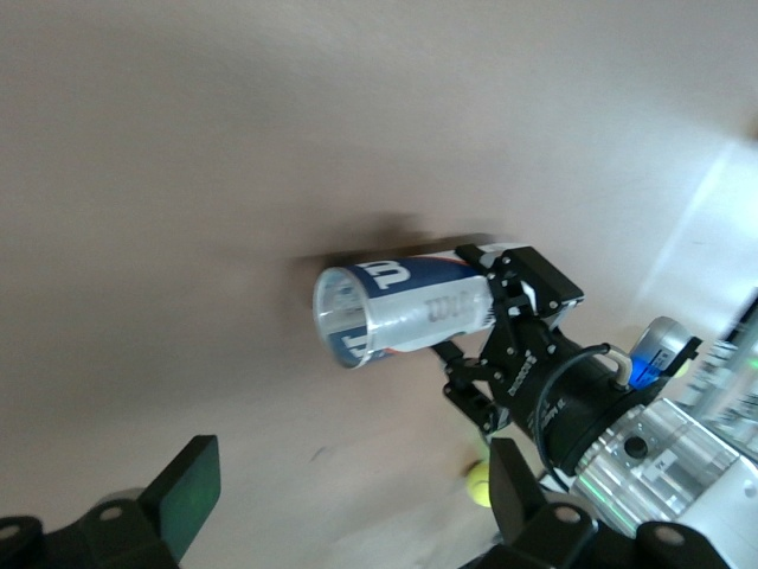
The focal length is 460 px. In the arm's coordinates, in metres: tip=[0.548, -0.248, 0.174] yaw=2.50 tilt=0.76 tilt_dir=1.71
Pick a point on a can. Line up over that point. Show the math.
Can: at (377, 308)
Spot straight below the gripper: (205, 256)
Offset right in the picture ≈ 0.081 m
Offset up in the picture ≈ -0.032 m
Picture right, in the arm's axes = (cos(yaw), sin(yaw)) = (cos(2.50), sin(2.50)) = (-0.801, 0.598)
Picture up, in the arm's axes = (-sin(yaw), cos(yaw)) = (-0.598, -0.801)
Move = offset right · picture right + offset up · picture up = 0.081 · (-0.801, 0.598) + (-0.032) · (-0.598, -0.801) = (-0.046, 0.074) m
New position = tip + move = (0.548, -0.248) + (-0.046, 0.074) = (0.502, -0.174) m
Distance to move = √((-0.046)² + 0.074²) = 0.087 m
Lined up to begin with (within 0.02 m)? 0.087 ≥ 0.02, so no
